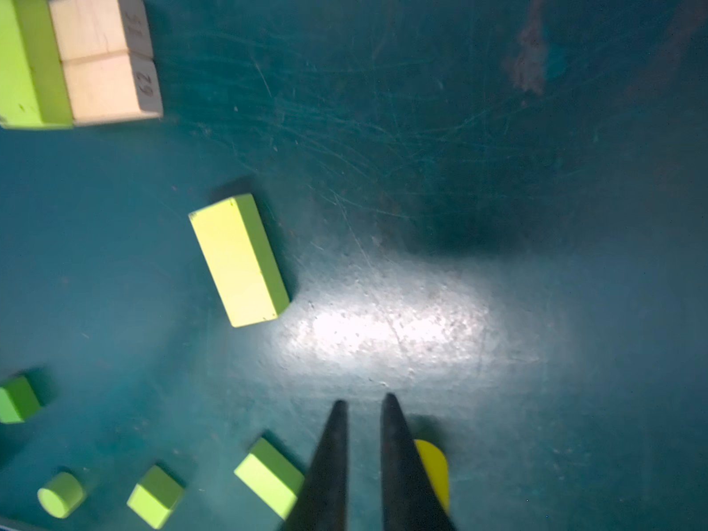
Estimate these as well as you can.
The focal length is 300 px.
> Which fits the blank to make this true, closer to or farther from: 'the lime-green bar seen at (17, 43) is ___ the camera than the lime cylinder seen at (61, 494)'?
Closer to.
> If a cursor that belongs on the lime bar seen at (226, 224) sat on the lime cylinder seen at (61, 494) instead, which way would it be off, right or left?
Left.
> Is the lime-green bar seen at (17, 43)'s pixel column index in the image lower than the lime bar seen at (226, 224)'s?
Yes.
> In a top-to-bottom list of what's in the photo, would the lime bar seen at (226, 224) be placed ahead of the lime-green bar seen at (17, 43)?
No.
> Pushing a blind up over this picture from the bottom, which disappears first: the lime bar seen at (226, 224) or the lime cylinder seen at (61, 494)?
The lime cylinder.
